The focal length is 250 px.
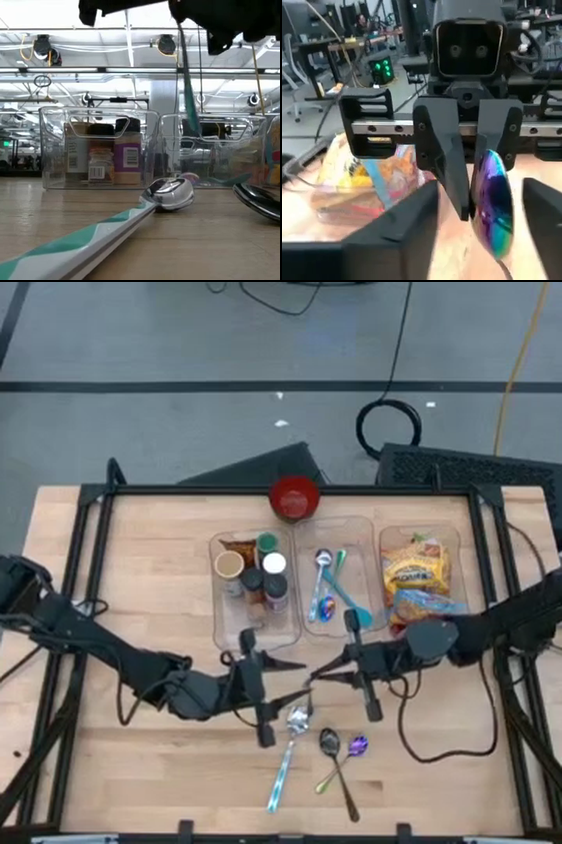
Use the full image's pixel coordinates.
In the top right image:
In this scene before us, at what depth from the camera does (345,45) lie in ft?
15.18

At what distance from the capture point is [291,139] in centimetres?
334.1

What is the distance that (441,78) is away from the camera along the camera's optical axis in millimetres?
194

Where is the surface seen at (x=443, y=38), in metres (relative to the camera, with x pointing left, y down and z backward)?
(-0.016, -0.070, -0.173)

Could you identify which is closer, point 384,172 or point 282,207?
point 384,172

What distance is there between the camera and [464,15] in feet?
0.52

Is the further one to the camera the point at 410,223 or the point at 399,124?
the point at 399,124

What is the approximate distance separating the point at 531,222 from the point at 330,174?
0.37m

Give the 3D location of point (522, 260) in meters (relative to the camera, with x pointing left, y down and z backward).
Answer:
(-0.126, 0.152, -0.299)

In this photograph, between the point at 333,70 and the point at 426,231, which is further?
the point at 333,70

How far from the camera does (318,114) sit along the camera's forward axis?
4120 millimetres

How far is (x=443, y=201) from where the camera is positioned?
40.0 cm

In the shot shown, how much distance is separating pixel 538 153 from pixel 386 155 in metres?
0.12

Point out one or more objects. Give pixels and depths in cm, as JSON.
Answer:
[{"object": "iridescent spoon", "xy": [492, 197], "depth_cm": 9.2}]

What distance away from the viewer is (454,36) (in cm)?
17.0

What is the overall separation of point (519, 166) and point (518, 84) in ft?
1.29

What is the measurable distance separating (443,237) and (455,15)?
300mm

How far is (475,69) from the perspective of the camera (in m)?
0.19
